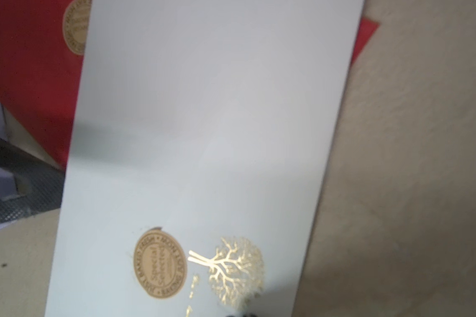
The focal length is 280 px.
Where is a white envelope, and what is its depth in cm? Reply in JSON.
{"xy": [212, 104], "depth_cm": 10.3}
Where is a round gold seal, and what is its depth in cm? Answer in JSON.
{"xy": [159, 263], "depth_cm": 11.2}
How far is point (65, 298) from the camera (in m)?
0.132
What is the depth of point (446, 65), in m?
0.079
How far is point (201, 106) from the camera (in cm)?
10.5
